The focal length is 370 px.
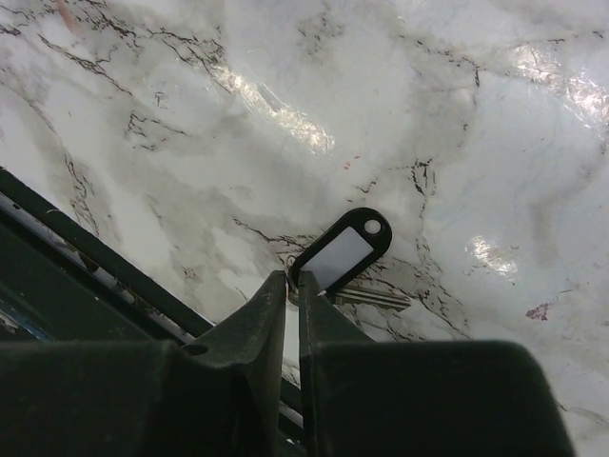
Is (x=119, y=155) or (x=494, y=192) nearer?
(x=494, y=192)

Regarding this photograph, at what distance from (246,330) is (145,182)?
4.38 inches

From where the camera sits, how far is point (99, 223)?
0.617 ft

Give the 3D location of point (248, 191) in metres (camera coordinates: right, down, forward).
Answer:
(-0.024, -0.016, 0.156)

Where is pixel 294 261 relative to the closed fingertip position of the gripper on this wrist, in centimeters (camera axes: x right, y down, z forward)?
(0.1, -0.6, 1.3)

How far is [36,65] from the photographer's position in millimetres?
163

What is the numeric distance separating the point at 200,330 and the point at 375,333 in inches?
3.69

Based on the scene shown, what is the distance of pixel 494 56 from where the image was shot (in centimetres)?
11.4

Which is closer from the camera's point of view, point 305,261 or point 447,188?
point 447,188

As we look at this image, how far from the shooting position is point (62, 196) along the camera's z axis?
0.189 m

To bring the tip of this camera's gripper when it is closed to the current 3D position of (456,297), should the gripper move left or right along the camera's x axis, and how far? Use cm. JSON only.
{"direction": "right", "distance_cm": 6.5}

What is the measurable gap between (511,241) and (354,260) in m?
0.058

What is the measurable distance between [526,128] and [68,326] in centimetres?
26.2

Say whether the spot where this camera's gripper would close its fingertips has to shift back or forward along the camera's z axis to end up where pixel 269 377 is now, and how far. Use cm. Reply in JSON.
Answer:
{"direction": "back", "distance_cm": 4.4}

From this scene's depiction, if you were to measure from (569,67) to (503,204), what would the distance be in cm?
4.5

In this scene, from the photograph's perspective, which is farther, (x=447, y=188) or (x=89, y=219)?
(x=89, y=219)

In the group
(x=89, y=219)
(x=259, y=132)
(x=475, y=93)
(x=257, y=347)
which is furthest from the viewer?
(x=89, y=219)

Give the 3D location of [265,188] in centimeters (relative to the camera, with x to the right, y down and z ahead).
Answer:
(-1.7, -1.7, 15.3)

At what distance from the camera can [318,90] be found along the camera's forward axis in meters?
0.133

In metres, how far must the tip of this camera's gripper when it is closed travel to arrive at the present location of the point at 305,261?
0.012

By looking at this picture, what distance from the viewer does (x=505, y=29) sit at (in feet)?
0.364

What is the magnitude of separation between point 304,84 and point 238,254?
0.079 meters

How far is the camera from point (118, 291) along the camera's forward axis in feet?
0.693

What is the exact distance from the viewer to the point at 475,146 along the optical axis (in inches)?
4.94

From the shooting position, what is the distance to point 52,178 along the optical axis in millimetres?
186

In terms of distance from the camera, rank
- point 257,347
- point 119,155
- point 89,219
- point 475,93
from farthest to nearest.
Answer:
point 89,219
point 119,155
point 475,93
point 257,347

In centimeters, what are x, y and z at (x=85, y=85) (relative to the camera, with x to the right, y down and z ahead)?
(-9.6, -6.3, 16.0)
